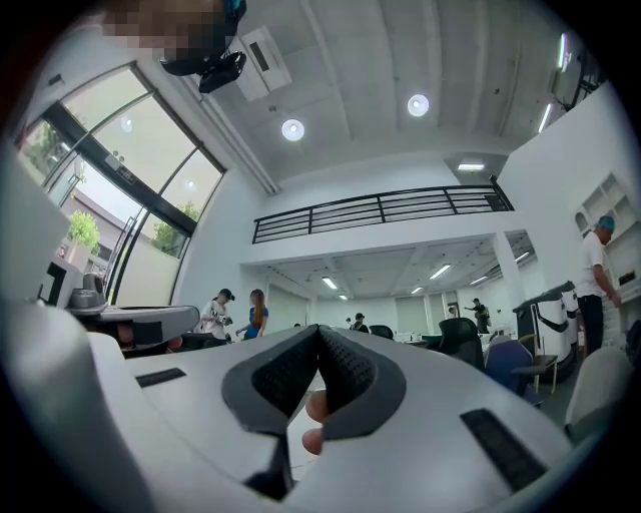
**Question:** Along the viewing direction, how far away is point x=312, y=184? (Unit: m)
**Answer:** 3.822 meters

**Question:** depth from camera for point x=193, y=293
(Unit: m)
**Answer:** 2.002 meters

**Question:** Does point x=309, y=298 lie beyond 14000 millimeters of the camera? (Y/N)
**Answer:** N

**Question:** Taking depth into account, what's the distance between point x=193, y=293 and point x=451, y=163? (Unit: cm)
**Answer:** 650.9 centimeters

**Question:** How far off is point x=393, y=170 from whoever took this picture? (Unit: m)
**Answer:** 3.223 meters

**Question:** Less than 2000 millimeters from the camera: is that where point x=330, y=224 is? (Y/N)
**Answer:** N

